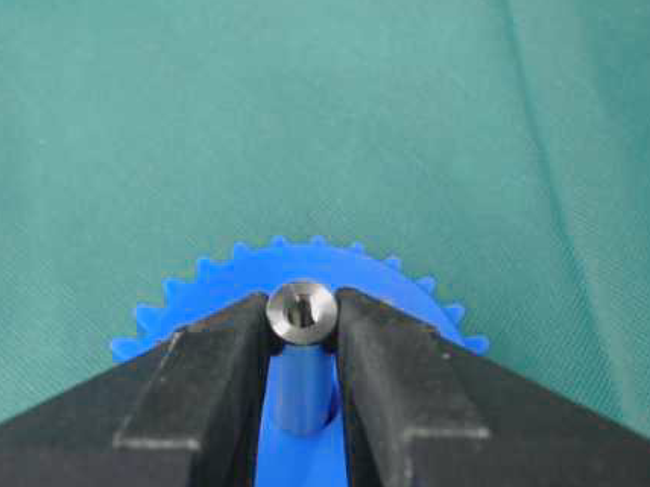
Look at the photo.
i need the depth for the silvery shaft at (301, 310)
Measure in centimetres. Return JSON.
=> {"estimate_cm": 15.8}
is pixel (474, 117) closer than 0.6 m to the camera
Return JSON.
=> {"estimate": true}
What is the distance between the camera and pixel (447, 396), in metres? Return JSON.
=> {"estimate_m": 0.098}
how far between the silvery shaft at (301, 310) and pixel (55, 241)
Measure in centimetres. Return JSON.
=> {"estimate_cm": 13.4}
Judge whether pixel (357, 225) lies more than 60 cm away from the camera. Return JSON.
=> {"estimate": false}
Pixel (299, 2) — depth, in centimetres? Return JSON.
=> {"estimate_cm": 31.2}
